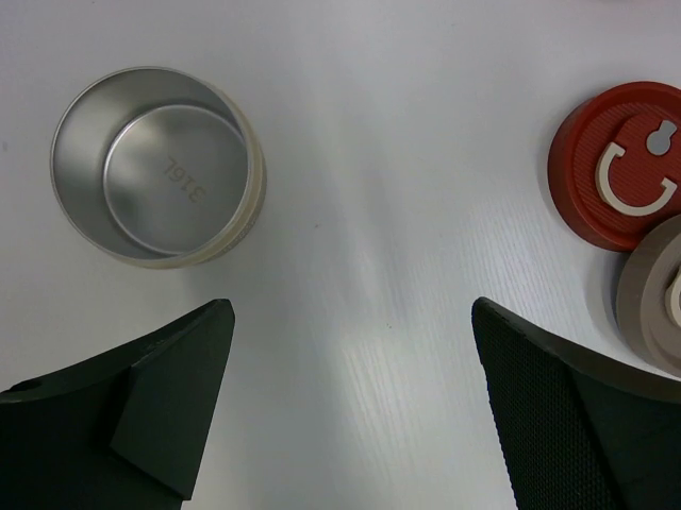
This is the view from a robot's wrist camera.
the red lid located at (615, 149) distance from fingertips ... 24 cm
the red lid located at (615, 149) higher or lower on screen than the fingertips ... higher
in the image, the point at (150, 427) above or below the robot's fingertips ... below
